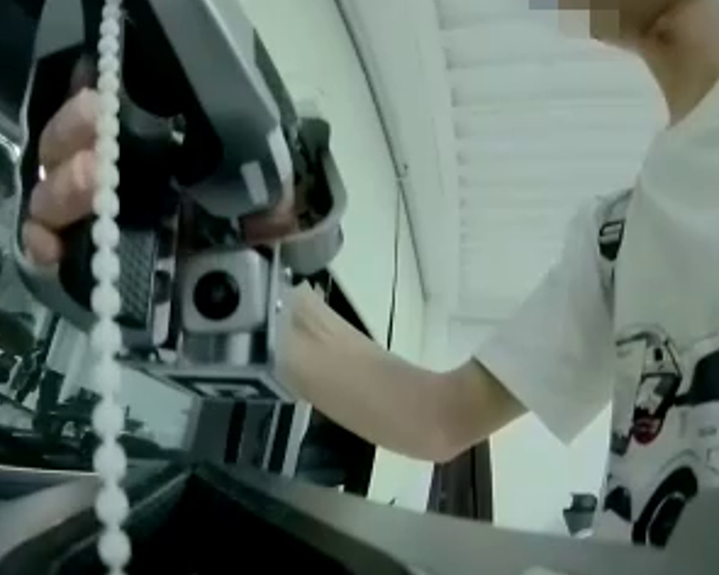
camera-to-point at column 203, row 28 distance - 0.08 m
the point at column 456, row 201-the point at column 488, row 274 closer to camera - The point at column 456, row 201
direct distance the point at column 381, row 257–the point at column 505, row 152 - 1.21 m
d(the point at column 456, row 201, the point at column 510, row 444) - 1.89 m
